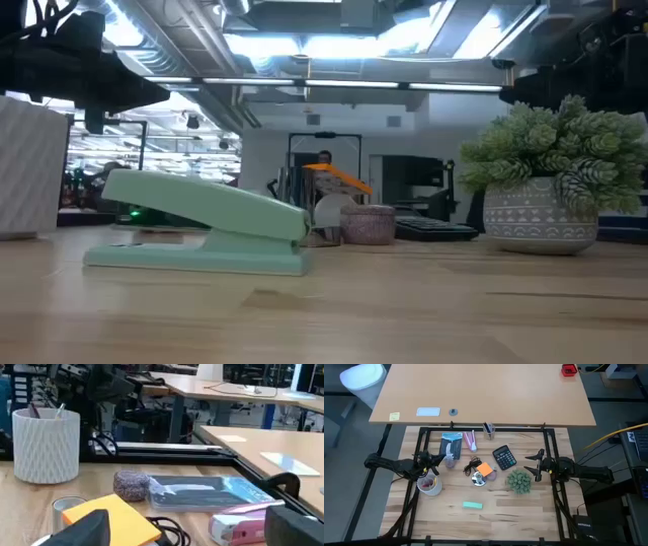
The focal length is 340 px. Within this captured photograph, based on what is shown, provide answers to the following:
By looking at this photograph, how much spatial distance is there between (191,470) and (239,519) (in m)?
0.29

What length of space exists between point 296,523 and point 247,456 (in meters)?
0.86

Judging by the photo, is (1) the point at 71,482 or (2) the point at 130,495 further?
(1) the point at 71,482

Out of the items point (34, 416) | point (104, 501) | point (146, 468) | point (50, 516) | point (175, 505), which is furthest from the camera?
point (146, 468)

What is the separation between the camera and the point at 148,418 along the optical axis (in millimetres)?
2972

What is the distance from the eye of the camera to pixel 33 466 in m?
0.57

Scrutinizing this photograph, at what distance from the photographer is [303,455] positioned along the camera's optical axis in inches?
39.25

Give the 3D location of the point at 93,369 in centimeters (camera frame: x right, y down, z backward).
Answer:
(-10.9, -13.6, -53.7)

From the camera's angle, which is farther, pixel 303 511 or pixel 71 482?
pixel 71 482

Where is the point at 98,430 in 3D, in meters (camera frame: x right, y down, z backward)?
(-0.135, -0.051, -0.715)

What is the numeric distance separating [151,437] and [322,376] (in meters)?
2.24

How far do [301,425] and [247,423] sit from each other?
0.91 metres

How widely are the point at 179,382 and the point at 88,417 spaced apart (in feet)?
6.41

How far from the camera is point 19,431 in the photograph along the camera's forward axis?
0.56 m

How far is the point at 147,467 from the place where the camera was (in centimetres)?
73.2

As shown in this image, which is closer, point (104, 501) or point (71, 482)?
point (104, 501)

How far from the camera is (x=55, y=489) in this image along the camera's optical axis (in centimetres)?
57.4

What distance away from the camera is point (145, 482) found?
21.93 inches

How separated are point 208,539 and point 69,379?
330mm

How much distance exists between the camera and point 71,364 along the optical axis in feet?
1.75

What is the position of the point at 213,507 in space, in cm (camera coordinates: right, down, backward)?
(8.4, 8.6, -55.0)

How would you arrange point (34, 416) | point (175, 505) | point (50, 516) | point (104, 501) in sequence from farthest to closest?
point (34, 416) → point (175, 505) → point (50, 516) → point (104, 501)

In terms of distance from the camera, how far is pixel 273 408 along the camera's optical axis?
3770 millimetres
